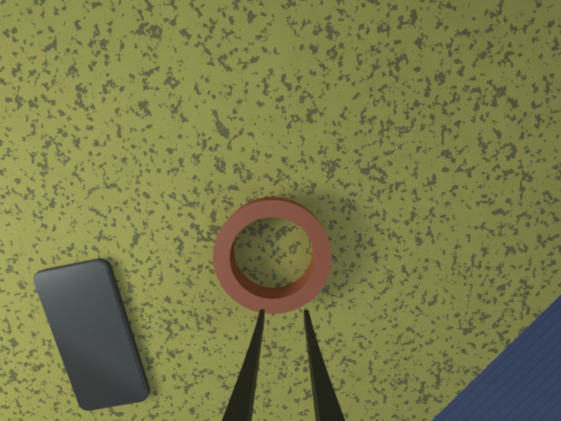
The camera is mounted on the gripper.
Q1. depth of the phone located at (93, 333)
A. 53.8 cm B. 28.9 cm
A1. B.

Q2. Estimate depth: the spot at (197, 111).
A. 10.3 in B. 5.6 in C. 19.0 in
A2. A.

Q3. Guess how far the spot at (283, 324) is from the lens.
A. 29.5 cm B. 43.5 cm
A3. A.

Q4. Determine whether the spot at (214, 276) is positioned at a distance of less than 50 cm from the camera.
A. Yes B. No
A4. A.

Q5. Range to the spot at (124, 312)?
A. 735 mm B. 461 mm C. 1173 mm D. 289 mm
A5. D.

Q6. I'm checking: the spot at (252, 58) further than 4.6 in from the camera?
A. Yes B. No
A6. A.

